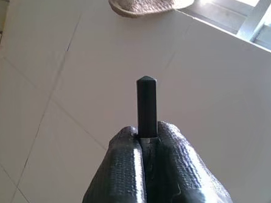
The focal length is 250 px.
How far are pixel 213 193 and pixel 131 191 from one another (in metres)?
0.020

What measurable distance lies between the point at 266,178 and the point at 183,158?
26.3 centimetres

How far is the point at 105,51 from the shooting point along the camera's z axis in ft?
1.335

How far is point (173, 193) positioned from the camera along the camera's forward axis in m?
0.061

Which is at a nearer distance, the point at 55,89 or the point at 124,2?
the point at 124,2

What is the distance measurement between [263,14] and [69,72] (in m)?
0.319

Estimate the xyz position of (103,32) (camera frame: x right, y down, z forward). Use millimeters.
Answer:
(-52, -112, 408)

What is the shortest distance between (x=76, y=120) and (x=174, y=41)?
22.8 centimetres

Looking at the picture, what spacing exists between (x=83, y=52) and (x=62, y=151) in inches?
7.67

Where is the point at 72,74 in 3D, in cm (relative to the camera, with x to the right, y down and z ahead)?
(-11.6, -4.9, 45.4)

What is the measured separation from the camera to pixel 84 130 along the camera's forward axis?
44.0 cm

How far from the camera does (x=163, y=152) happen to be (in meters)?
0.075

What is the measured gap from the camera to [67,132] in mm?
465

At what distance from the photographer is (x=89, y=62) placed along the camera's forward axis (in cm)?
42.9

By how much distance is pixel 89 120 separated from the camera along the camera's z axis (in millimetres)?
433

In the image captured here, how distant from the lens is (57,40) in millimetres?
477

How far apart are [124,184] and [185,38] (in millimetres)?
299

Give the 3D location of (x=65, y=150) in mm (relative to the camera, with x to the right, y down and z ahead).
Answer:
(-137, 96, 469)

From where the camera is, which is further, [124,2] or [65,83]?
[65,83]

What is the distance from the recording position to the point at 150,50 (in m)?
0.359

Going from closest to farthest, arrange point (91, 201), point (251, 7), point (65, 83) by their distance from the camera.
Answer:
1. point (91, 201)
2. point (251, 7)
3. point (65, 83)

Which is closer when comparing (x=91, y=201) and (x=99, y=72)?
(x=91, y=201)

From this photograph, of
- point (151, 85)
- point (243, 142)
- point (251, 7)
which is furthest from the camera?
point (251, 7)
